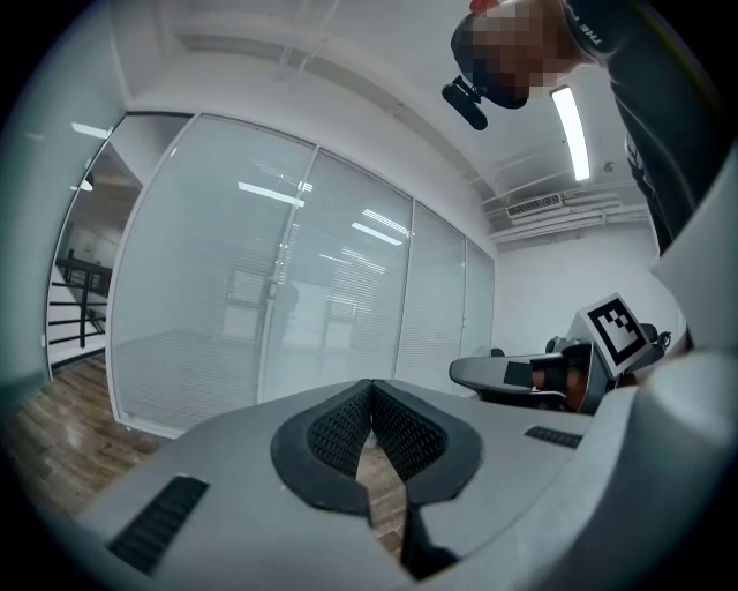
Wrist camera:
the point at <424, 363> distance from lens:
6 feet
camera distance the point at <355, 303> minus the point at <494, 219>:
-5 feet
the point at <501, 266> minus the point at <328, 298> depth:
5 feet
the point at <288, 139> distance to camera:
3 feet
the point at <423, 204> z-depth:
6 feet
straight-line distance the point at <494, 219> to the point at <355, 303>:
11 feet
